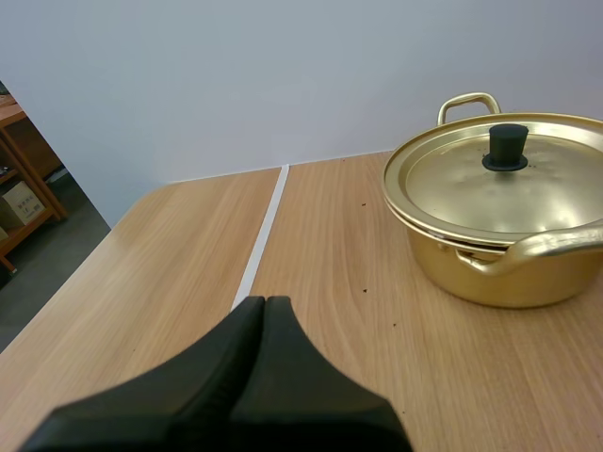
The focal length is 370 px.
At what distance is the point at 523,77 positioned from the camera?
0.403m

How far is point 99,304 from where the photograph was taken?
34.9cm

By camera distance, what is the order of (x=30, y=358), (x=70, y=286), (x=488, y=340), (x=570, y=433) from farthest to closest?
(x=70, y=286)
(x=30, y=358)
(x=488, y=340)
(x=570, y=433)

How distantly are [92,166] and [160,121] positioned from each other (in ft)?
0.474

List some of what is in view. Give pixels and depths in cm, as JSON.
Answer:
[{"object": "pot", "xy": [499, 265], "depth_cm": 19.7}]

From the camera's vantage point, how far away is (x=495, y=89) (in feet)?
1.361

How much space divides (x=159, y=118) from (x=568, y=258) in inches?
18.46

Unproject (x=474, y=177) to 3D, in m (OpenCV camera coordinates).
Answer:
(0.112, -0.032, 0.246)

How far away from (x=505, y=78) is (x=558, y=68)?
0.053m

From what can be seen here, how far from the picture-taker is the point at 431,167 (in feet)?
0.918

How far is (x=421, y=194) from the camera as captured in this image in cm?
25.5

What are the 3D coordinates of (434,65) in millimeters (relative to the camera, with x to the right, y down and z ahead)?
(141, -178, 406)

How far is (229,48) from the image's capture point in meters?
0.417

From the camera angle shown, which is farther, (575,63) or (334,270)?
(575,63)

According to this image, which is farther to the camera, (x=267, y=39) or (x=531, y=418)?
(x=267, y=39)

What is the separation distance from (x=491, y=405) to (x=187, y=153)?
455 millimetres

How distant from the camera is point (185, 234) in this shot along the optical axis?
1.368 feet

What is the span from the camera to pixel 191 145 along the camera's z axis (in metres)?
0.501
